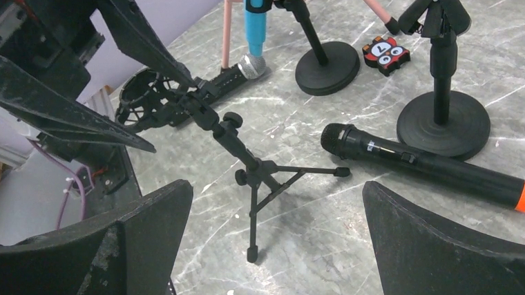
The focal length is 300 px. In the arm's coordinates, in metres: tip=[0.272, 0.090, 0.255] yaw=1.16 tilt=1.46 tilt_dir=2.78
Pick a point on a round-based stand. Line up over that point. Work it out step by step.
Round-based stand: at (454, 140)
Going straight down, the gripper lands at: (365, 277)
Gap right in the image ≈ 0.132 m
Gap up in the image ≈ 0.145 m
Image right, in the arm's axes = (cos(yaw), sin(yaw)) = (cos(1.16), sin(1.16)) = (0.399, 0.917)
Image up, in the arm's axes = (-sin(yaw), cos(yaw)) = (-0.917, 0.399)
Move = gap right × image right + gap up × image up = 0.132 × (0.399, 0.917) + 0.145 × (-0.917, 0.399) = (-0.080, 0.179) m
New position = tip + move = (0.272, 0.090) + (-0.080, 0.179) = (0.192, 0.269) m
Length of the move = √((-0.080)² + 0.179²) = 0.196 m
Lined up to begin with (within 0.02 m)? 0.196 ≥ 0.02, so no
